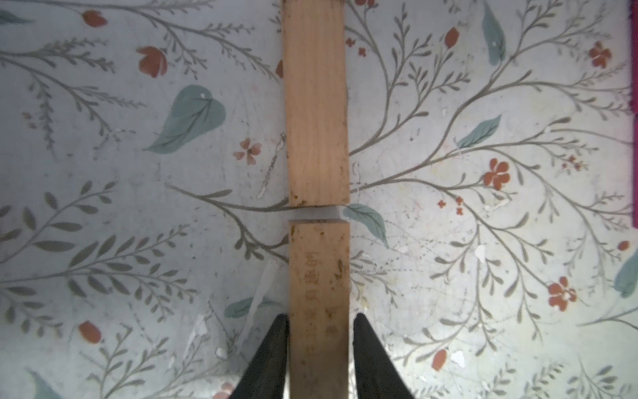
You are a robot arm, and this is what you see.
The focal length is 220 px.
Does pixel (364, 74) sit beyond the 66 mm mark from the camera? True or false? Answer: true
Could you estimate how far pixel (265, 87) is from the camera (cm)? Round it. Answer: 10
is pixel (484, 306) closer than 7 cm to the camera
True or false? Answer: false
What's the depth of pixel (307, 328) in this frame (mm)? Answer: 83
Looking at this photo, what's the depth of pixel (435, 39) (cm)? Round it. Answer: 11
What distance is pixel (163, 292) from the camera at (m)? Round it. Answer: 0.09
